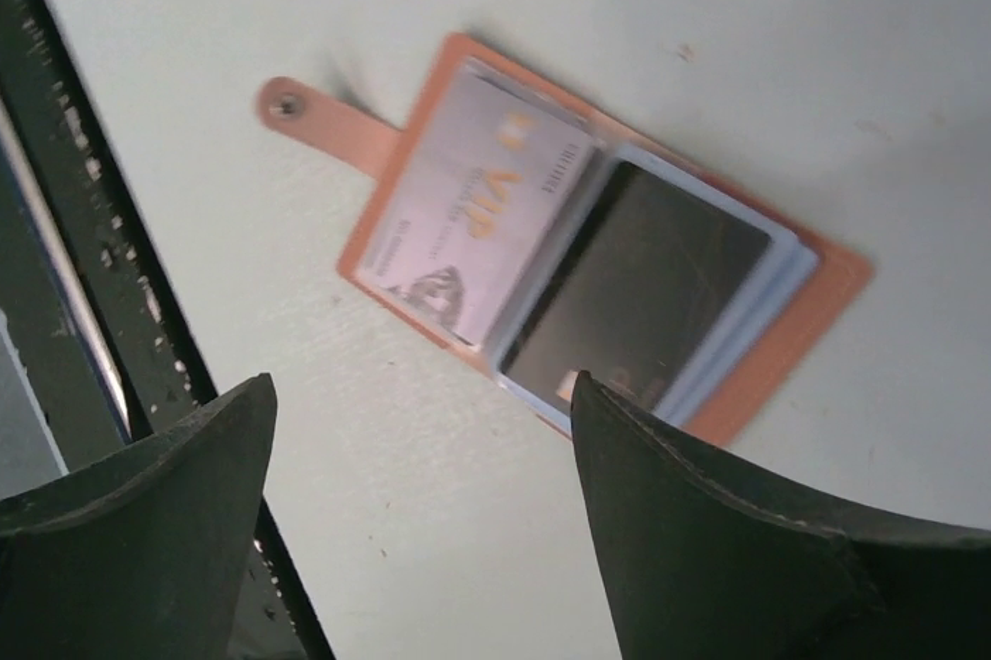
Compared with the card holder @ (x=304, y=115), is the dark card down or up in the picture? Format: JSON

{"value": "down"}

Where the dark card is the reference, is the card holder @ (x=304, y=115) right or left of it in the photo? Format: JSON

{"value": "left"}

